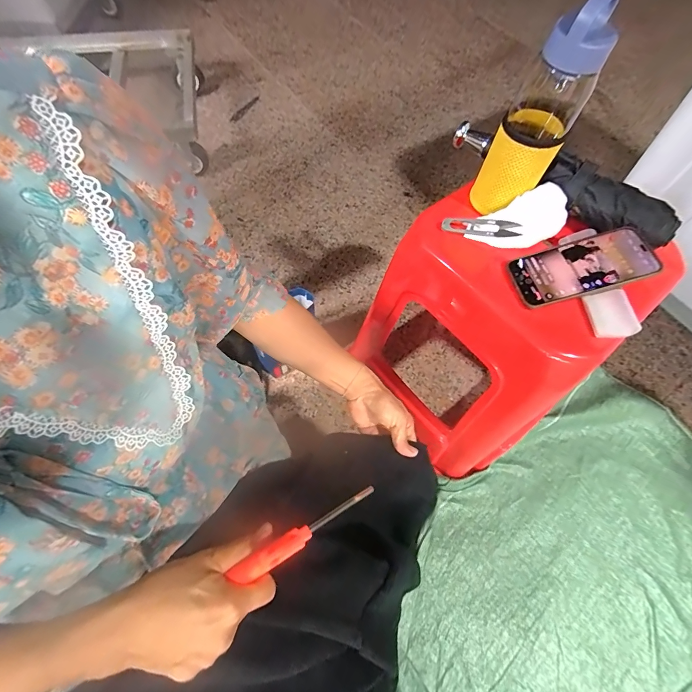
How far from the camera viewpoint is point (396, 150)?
1273mm

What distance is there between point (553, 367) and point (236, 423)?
0.397 metres

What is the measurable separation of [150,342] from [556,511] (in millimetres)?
877

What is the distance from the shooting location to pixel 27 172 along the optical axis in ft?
0.507

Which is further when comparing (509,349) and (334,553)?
(509,349)

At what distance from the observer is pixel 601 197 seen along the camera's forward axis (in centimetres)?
46.7

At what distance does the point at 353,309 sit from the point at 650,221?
0.663 metres

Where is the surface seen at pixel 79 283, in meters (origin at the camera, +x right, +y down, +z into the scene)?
(-0.140, -0.033, 0.187)

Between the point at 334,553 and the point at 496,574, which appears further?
the point at 496,574

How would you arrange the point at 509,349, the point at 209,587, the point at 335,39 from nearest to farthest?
1. the point at 209,587
2. the point at 509,349
3. the point at 335,39

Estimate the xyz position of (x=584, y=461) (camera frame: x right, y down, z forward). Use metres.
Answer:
(0.549, 0.267, 0.821)

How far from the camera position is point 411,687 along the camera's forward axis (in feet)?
2.090

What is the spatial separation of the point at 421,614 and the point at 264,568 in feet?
1.809

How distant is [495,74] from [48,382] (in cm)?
184.9

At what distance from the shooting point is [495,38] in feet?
4.980

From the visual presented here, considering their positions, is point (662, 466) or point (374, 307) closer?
point (374, 307)

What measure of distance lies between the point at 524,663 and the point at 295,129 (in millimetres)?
1598

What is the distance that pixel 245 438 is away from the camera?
441 millimetres

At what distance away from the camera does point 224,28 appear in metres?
1.502

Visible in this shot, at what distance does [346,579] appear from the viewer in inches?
14.97

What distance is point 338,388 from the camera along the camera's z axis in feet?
1.607

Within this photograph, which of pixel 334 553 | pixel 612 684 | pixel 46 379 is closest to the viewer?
pixel 46 379

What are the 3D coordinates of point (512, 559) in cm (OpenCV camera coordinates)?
(34.4, 44.0, 73.4)
